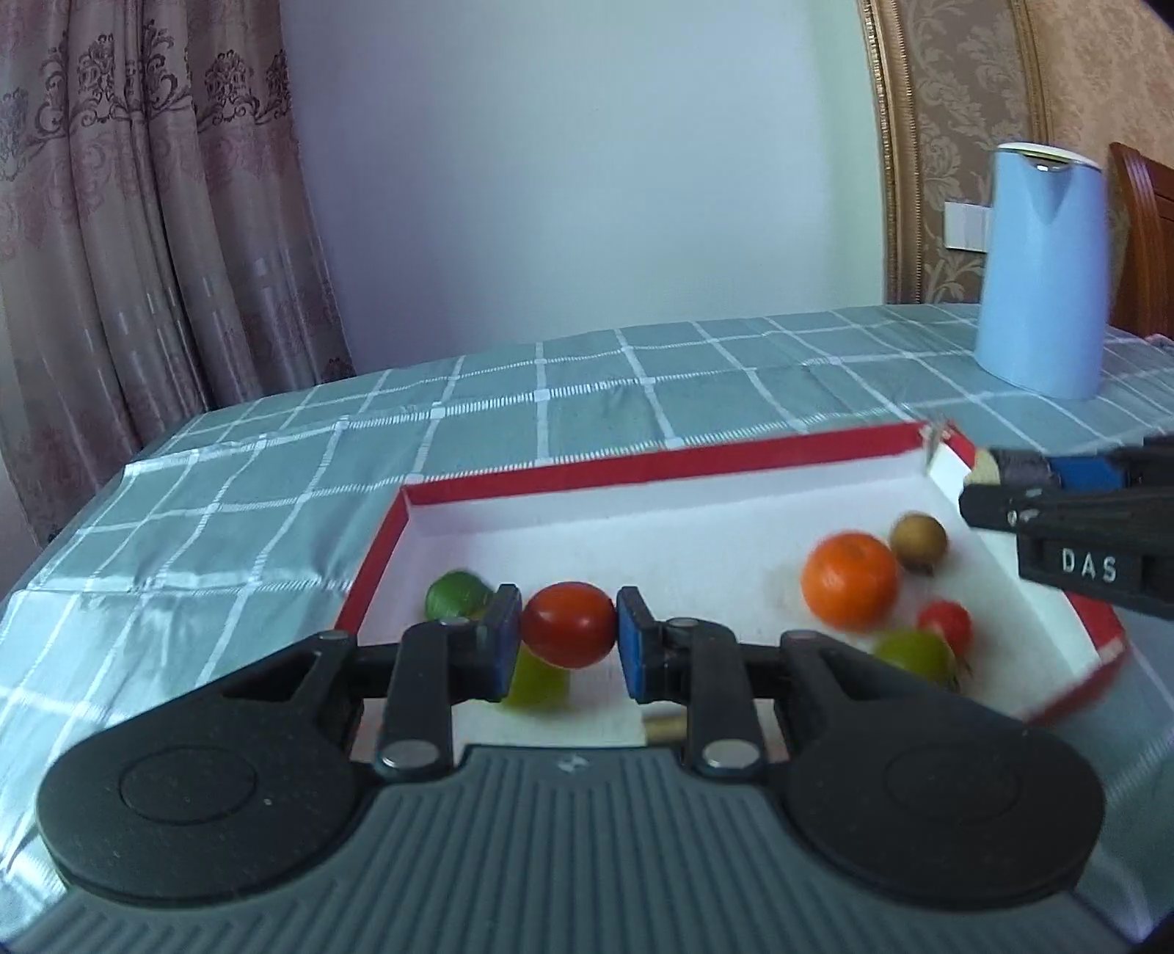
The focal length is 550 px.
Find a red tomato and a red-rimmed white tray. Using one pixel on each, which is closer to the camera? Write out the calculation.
Red tomato: at (569, 621), depth ~ 13.2 cm
Red-rimmed white tray: at (715, 531), depth ~ 27.7 cm
Compare the depths: 13.2 < 27.7
Answer: red tomato
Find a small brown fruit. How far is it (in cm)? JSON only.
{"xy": [919, 541], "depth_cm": 21.6}
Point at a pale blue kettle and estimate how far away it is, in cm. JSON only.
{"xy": [1017, 343], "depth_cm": 37.9}
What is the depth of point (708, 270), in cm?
104.3
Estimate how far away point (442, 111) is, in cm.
95.7
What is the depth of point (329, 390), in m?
0.589
